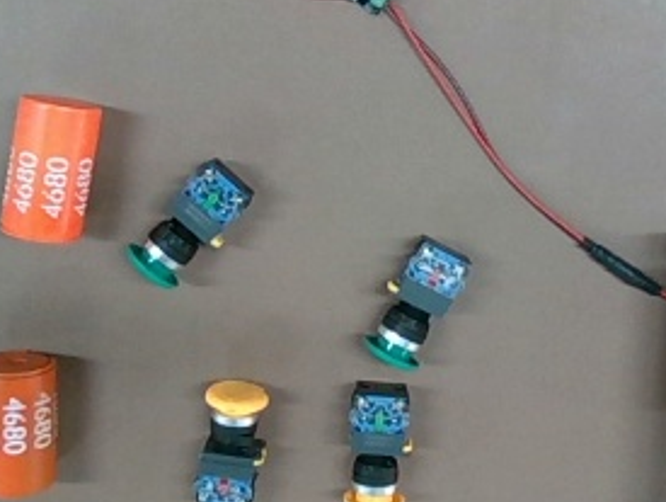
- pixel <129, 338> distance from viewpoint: 61.5 cm
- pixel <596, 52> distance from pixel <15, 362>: 40.4 cm
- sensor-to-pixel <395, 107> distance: 57.4 cm
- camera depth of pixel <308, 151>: 58.3 cm
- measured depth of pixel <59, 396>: 62.4 cm
